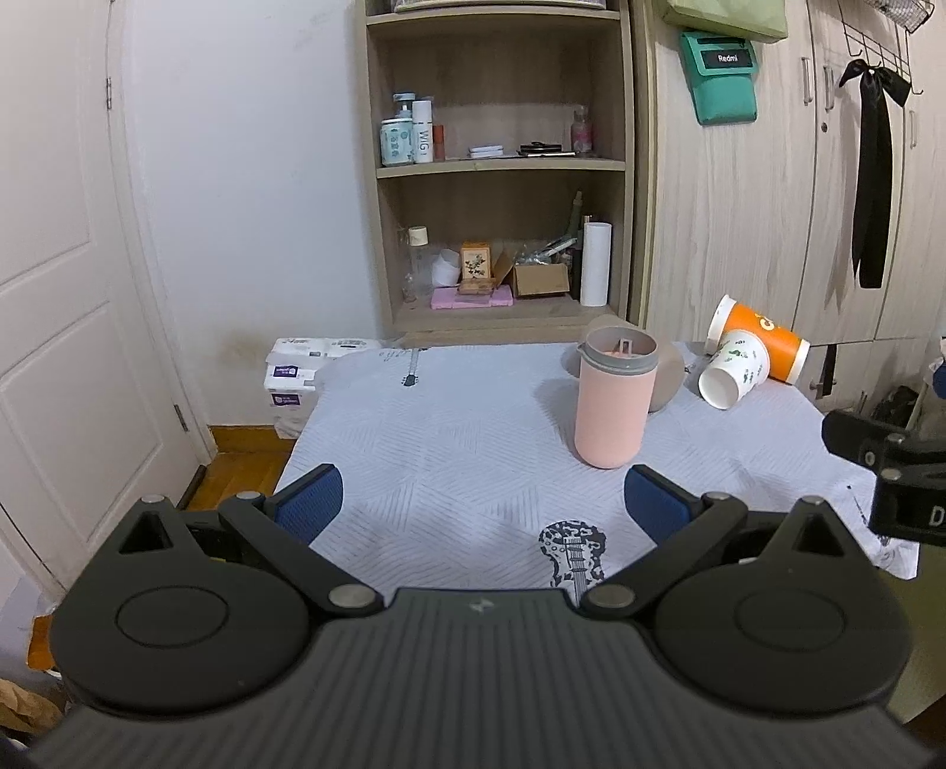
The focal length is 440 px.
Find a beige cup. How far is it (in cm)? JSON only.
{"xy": [619, 359], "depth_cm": 31.3}
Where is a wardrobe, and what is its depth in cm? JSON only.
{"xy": [754, 204], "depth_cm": 68.5}
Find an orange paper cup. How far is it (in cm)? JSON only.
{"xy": [786, 348], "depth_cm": 45.0}
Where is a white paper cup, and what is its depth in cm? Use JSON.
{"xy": [737, 367], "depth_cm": 41.5}
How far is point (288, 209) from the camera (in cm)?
108.2
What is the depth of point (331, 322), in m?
1.242
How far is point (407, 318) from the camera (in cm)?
91.9
